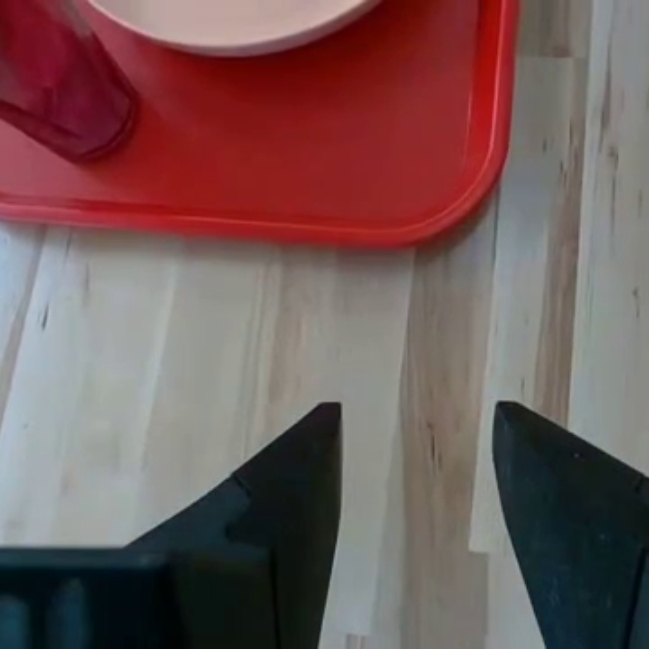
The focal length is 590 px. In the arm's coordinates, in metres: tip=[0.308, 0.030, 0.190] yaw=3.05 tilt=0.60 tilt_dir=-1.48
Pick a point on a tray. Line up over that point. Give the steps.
Tray: pixel (329, 143)
Where the gripper would land: (441, 459)
Offset right in the picture ≈ -0.060 m
Offset up in the picture ≈ 0.180 m
Picture right, in the arm's axes = (cos(yaw), sin(yaw)) = (cos(3.05), sin(3.05)) = (-0.996, 0.091)
Picture up, in the arm's axes = (-sin(yaw), cos(yaw)) = (-0.091, -0.996)
Move = offset right × picture right + offset up × picture up = -0.060 × (-0.996, 0.091) + 0.180 × (-0.091, -0.996) = (0.043, -0.185) m
Target = tip + move = (0.308, 0.030) + (0.043, -0.185) = (0.351, -0.155) m
Length of the move = √(0.043² + (-0.185)²) = 0.190 m
Lined up before the move (within 0.02 m)? 0.190 ≥ 0.02, so no
